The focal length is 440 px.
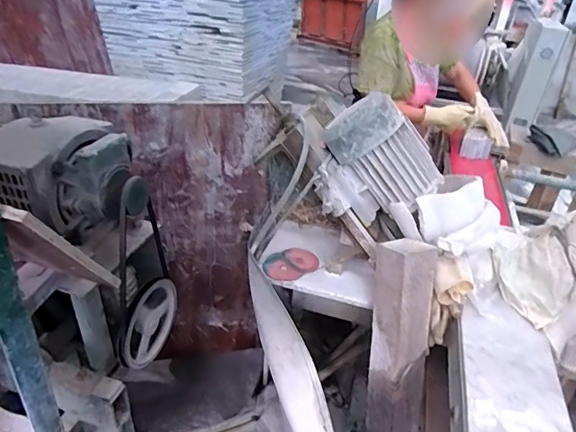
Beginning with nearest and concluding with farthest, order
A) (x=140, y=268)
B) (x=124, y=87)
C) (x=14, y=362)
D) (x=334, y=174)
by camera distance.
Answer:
1. (x=14, y=362)
2. (x=334, y=174)
3. (x=140, y=268)
4. (x=124, y=87)

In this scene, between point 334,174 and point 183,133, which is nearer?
point 334,174

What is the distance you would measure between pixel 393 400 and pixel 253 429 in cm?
64.7

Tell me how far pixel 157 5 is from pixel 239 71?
540mm

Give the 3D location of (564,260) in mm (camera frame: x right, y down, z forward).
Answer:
(532, 86, 838)

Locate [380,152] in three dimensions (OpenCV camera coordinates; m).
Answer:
(0.176, -0.122, 0.833)

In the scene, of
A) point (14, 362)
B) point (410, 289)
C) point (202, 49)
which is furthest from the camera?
point (202, 49)

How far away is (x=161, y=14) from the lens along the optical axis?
2232 millimetres

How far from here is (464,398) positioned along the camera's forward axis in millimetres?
679

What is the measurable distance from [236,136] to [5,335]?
69.9cm

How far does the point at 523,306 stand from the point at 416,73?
0.846m

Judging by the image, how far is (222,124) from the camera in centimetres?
109.9

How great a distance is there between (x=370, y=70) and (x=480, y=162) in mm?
487

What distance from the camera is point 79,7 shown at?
5.861 ft

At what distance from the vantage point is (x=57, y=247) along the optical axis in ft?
2.009

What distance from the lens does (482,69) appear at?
2469 millimetres

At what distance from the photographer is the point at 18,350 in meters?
0.613

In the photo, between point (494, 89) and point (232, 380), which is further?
point (494, 89)

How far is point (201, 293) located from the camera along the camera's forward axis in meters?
1.420

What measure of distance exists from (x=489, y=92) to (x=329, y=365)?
6.340 ft

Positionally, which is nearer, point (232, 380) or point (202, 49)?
point (232, 380)

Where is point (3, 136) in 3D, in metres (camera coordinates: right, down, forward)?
(-0.518, -0.144, 0.792)

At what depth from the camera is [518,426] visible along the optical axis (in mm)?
629
